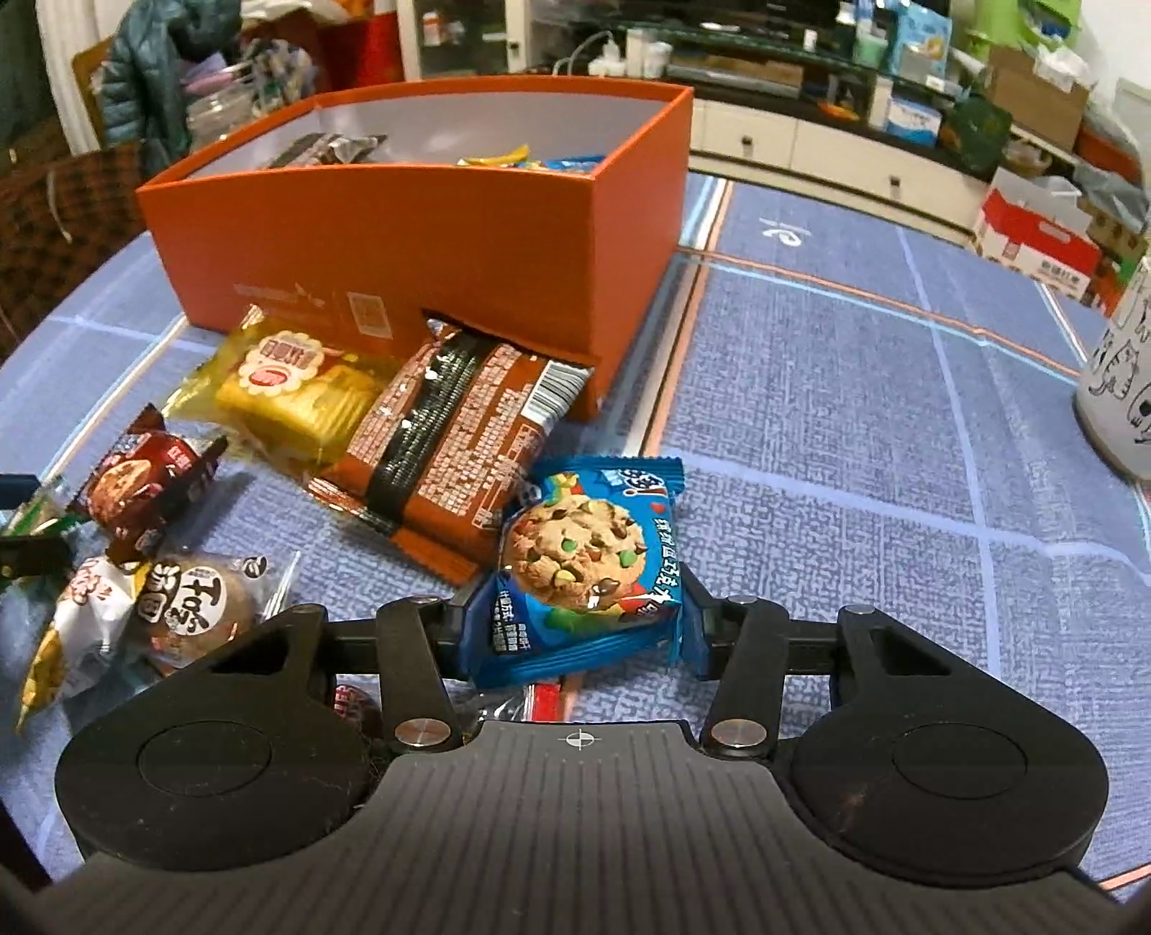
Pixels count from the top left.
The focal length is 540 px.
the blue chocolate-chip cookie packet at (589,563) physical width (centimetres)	4.4
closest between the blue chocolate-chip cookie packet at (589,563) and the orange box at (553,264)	blue chocolate-chip cookie packet
